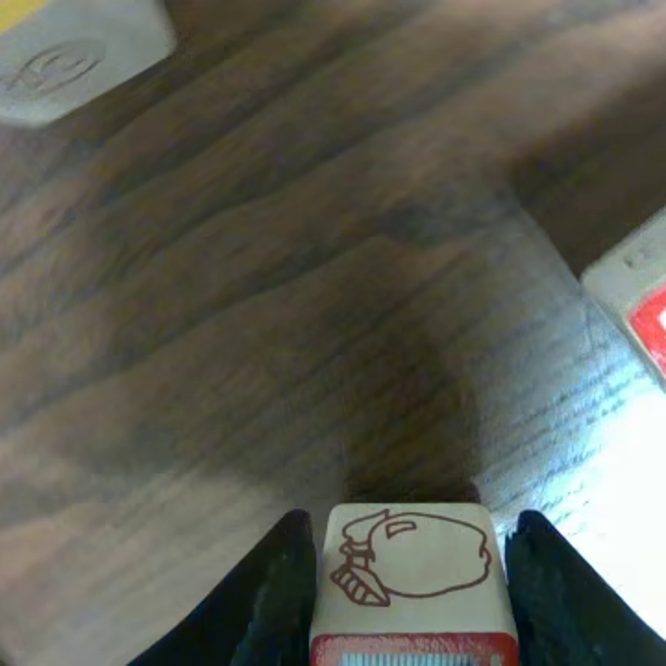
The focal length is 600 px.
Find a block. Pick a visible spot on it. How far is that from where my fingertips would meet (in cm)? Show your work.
Where the fingertips would meet: pixel (399, 546), depth ~ 9.5 cm
Block: pixel (411, 607), depth ~ 8.2 cm
Ahead = object depth - fingertip depth = 8.2 - 9.5 = -1.3 cm
Right of the fingertips ~ 0.2 cm
Down from the fingertips ~ 0.4 cm
Straight-line distance = sqrt(ahead**2 + right**2 + down**2) = sqrt((-1.3)**2 + 0.2**2 + 0.4**2) = 1.4 cm
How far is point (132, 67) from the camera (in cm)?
9.7
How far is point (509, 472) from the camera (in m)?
0.110
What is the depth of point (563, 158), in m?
0.097
